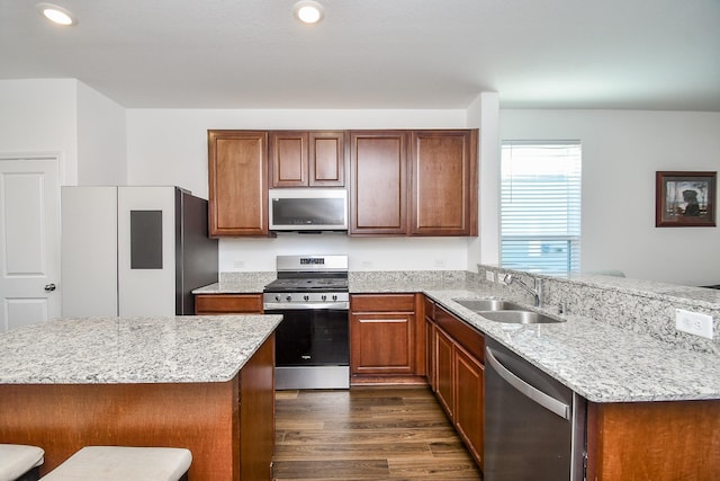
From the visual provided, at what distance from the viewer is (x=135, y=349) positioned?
123cm

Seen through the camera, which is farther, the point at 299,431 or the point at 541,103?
the point at 541,103

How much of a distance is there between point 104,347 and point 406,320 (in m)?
2.14

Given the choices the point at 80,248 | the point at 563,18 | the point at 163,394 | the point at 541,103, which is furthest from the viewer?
the point at 541,103

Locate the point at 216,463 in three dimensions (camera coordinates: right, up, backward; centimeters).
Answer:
(-49, -76, -112)

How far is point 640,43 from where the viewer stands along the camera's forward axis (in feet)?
7.17

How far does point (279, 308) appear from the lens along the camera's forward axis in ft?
9.14

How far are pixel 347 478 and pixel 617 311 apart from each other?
1.64 meters

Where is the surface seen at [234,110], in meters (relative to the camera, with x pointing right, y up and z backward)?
(-1.26, 1.30, -3.31)

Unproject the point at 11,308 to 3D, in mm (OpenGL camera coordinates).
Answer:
(-2825, -548, -2670)

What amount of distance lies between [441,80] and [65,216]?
3120 millimetres

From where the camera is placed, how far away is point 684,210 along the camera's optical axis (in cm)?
340

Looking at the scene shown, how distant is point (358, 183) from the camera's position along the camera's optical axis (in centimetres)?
305

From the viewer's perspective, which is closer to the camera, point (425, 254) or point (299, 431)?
point (299, 431)

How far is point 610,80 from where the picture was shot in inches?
108

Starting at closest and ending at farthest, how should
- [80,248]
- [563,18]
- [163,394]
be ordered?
[163,394]
[563,18]
[80,248]

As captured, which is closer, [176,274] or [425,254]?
[176,274]

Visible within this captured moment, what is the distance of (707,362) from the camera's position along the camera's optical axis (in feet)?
3.74

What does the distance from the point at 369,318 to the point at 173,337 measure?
1726 millimetres

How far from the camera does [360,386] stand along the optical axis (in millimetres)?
2842

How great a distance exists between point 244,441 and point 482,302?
70.0 inches

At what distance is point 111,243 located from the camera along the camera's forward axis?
2520 millimetres

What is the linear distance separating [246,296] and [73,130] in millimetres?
1942
